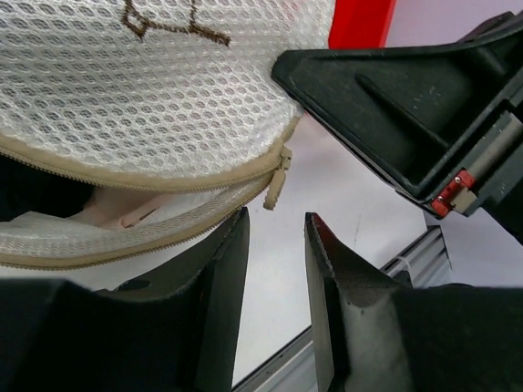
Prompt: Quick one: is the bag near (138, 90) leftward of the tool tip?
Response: yes

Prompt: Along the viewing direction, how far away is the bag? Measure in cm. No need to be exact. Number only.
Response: 12

